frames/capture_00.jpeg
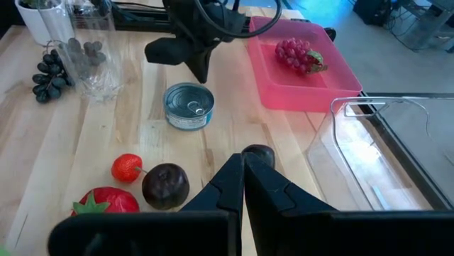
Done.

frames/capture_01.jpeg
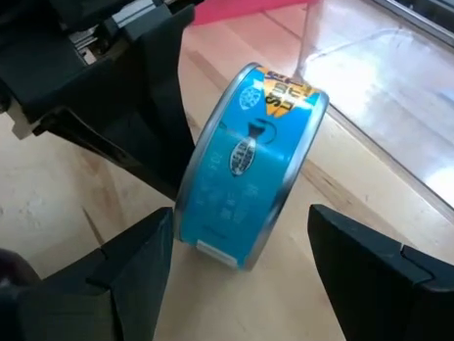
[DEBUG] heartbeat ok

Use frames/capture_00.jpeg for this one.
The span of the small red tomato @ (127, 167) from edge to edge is 0.036 metres.
